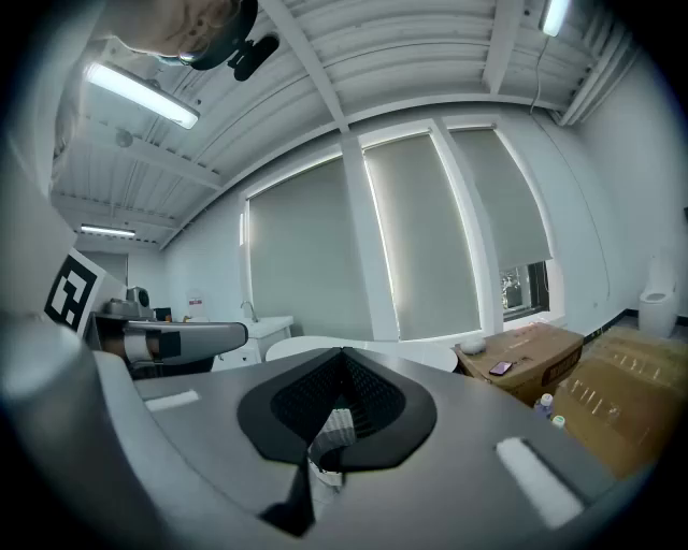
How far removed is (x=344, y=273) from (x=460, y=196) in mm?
1334

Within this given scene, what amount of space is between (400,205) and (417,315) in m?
1.050

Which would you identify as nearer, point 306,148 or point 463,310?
point 463,310

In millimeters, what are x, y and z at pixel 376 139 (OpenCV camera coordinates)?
(361, -1420, 1485)

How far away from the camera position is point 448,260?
1.312 m

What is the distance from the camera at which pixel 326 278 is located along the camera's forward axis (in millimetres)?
1661

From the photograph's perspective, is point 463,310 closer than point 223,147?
Yes

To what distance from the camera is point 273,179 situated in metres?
1.886

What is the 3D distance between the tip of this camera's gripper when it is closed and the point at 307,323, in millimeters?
1740

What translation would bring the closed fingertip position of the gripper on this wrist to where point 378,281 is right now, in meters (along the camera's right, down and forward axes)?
(0.305, 0.064, 1.250)

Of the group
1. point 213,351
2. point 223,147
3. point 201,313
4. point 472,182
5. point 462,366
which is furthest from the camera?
point 201,313

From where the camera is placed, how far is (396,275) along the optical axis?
1460 mm

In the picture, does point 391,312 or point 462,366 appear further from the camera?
point 391,312

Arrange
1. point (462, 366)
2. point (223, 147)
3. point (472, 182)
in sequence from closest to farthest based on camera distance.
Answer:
1. point (462, 366)
2. point (472, 182)
3. point (223, 147)

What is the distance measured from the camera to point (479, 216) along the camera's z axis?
1.065m

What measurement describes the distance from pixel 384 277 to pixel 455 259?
2.239ft

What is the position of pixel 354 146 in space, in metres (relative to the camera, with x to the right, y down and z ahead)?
(0.110, -1.297, 1.488)

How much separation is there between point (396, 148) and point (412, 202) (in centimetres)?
67.7

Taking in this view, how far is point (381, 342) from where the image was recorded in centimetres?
132.0

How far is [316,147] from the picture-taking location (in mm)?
1586

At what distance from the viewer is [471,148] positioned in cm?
120.2

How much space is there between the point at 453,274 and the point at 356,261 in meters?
0.910

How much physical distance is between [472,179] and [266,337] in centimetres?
224.8

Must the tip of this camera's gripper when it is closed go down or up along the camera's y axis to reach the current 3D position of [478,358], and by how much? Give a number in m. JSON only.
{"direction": "down", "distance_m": 0.456}

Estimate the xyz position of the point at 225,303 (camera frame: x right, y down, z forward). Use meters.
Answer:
(-1.694, 0.504, 1.988)

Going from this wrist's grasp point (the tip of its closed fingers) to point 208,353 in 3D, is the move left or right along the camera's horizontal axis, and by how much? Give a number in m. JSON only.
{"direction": "left", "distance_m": 0.114}

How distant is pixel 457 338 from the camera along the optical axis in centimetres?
119.5
